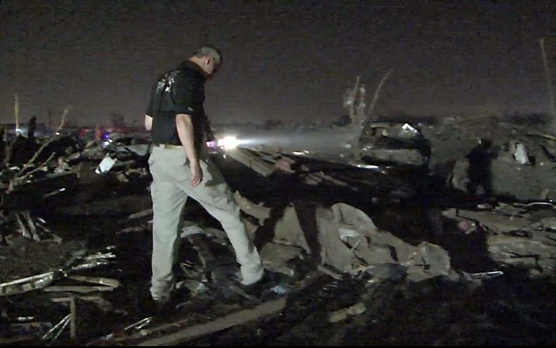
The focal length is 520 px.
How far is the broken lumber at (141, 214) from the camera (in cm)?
616.8
